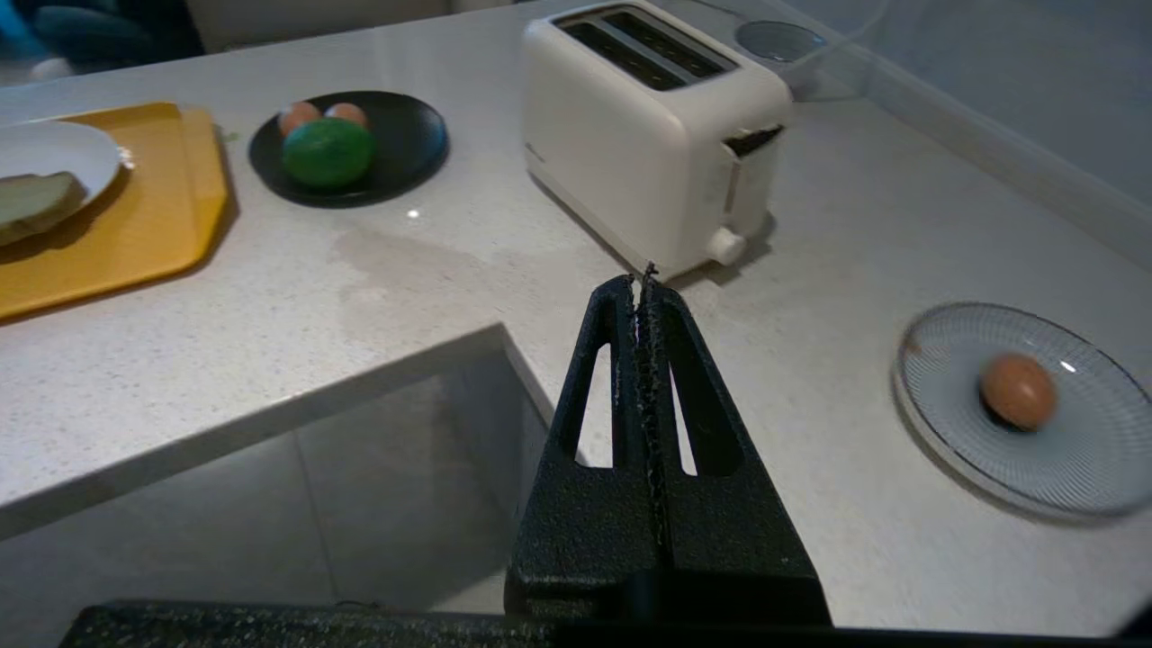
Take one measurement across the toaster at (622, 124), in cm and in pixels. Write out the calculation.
True size ~ 23.6 cm
Opposite edges: (524, 69), (768, 205)
Size in the image = sqrt((768 - 524)**2 + (205 - 69)**2) = 279 px
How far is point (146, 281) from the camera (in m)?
0.477
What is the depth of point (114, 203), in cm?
53.5
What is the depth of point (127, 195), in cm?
54.3
